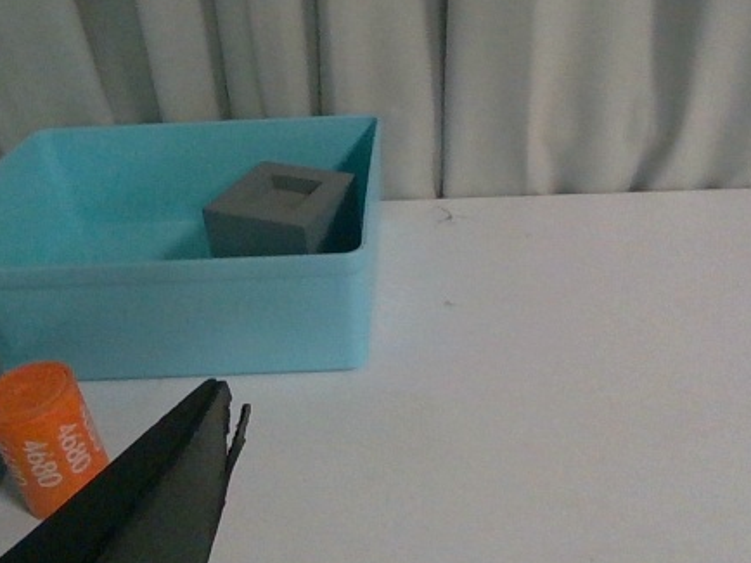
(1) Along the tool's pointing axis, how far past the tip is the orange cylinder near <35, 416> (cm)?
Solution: Roughly 18.0 cm ahead of the tips.
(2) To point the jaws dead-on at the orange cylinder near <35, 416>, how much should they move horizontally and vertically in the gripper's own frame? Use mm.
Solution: In gripper coordinates, pointing the fingers straight at the orange cylinder near <35, 416> calls for a shift of 210 mm left and 189 mm down.
